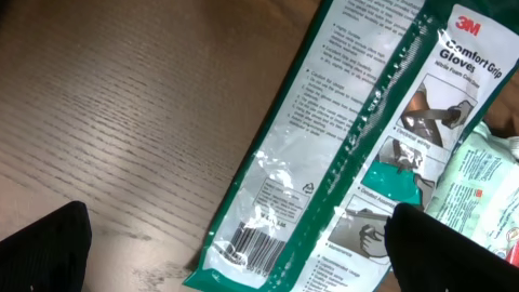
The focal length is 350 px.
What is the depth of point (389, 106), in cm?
23.1
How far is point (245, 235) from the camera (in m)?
0.249
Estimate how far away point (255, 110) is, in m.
0.242
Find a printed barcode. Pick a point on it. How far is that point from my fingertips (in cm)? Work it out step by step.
Where the fingertips would meet: pixel (233, 222), depth ≈ 9.5 cm
Printed barcode: pixel (253, 249), depth ≈ 25.1 cm
Ahead = object depth − fingertip depth = 25.1 − 9.5 = 15.6 cm
Right of the fingertips ≈ 1.3 cm
Down from the fingertips ≈ 7.5 cm
Straight-line distance = √(ahead² + right² + down²) = √(15.6² + 1.3² + 7.5²) = 17.4 cm
